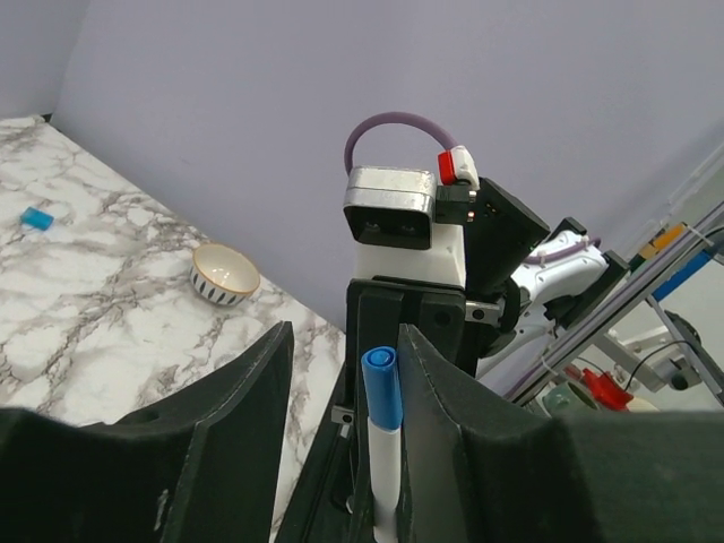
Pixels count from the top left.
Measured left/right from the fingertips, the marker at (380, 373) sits 1 centimetre right.
